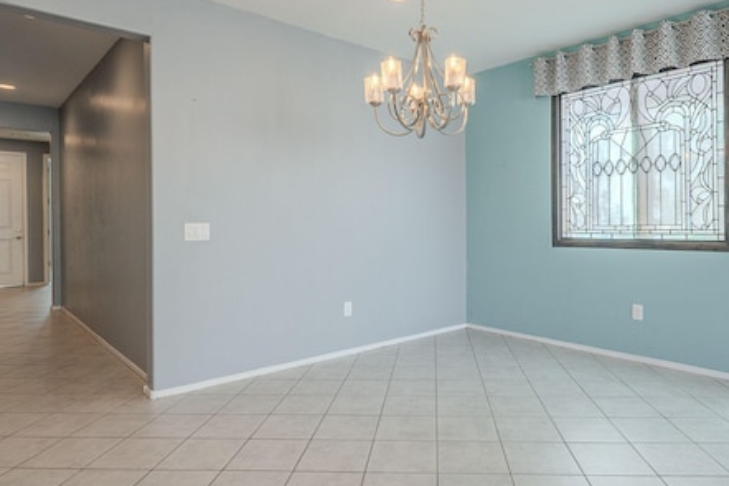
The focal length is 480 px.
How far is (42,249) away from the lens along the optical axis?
9775mm

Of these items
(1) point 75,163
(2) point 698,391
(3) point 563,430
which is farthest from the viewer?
(1) point 75,163

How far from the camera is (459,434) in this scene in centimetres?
263

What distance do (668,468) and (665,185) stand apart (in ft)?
7.53

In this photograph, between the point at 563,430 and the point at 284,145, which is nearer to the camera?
the point at 563,430

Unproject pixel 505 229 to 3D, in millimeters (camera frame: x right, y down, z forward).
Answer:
(1430, -136, 4720)

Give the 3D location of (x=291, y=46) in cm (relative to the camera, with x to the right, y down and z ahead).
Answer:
(-57, -157, 389)

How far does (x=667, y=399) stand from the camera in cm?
296

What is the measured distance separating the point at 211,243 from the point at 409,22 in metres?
2.25

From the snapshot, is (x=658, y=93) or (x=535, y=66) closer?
(x=658, y=93)

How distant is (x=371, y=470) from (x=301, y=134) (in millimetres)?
2625

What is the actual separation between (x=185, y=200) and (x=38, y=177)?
7657 millimetres

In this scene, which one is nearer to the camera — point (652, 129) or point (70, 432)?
point (70, 432)

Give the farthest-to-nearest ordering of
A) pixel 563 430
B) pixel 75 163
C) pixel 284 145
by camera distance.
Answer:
pixel 75 163 → pixel 284 145 → pixel 563 430

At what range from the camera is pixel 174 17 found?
337cm

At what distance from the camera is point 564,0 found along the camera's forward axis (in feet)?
10.6

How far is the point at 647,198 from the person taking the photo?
3.69 m

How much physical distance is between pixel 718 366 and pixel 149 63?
4.51m

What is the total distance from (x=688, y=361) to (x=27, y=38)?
5.95 meters

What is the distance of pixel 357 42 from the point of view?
4200 mm

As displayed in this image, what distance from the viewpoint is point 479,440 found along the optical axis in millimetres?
2536

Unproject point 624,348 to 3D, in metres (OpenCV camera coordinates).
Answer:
(2.18, 0.88, 3.86)

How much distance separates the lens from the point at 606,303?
3957 millimetres
